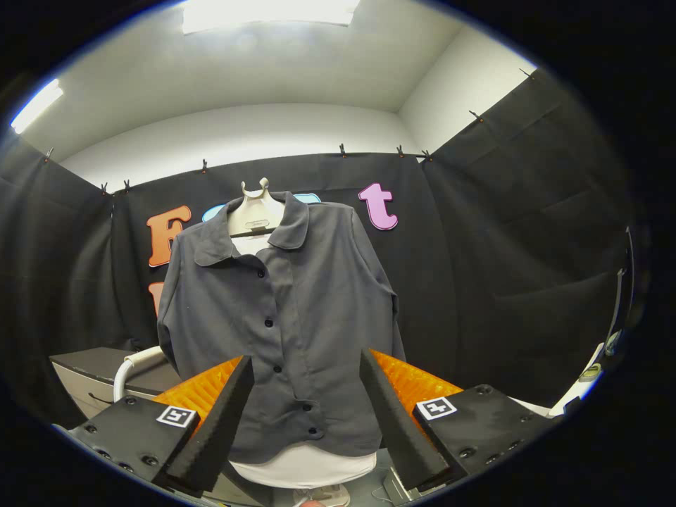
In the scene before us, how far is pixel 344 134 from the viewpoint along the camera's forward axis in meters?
1.72

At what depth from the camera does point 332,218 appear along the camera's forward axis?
0.43 meters

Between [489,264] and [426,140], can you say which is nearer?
[489,264]

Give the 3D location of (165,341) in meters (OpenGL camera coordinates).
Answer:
(-0.305, -0.186, -0.290)

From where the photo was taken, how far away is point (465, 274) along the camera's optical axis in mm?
958

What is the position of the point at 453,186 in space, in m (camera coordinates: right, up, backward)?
(0.622, 0.394, -1.031)

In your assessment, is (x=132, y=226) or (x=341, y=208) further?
(x=132, y=226)

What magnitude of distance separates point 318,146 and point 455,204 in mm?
1183

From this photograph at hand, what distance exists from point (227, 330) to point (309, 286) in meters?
0.17

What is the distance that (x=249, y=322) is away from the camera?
0.34 metres

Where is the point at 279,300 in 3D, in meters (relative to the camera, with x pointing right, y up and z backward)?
(-0.094, -0.089, -0.359)

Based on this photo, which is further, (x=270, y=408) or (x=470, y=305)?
(x=470, y=305)

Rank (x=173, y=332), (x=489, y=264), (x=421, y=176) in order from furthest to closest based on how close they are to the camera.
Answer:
(x=421, y=176) → (x=489, y=264) → (x=173, y=332)

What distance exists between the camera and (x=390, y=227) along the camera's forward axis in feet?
3.47

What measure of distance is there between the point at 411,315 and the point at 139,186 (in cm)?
168.8

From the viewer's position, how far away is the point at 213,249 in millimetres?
364

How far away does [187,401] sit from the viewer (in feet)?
0.22

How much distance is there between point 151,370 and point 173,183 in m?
1.09

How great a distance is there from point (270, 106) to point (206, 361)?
90.08 inches

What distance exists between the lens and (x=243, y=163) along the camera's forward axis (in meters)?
1.05

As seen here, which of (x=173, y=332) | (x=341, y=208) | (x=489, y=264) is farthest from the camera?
(x=489, y=264)

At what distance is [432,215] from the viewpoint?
41.50 inches

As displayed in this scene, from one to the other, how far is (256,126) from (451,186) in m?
1.59
